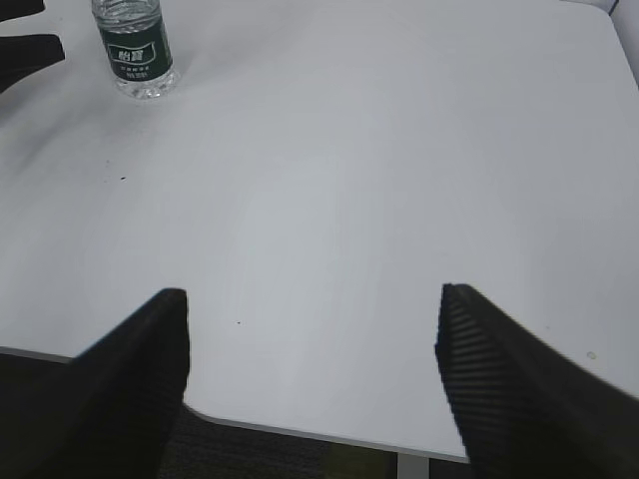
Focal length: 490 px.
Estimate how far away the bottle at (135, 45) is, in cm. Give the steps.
Physical size: about 5.5 cm
Edges: (107, 53), (165, 37)
Apparent size = sqrt((165 - 107)^2 + (53 - 37)^2) = 60 px
Distance = focal length * physical size / apparent size = 490 * 5.5 / 60 = 44.9 cm
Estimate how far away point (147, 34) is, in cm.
44.7
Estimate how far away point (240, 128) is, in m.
0.481
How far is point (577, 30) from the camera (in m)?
0.611
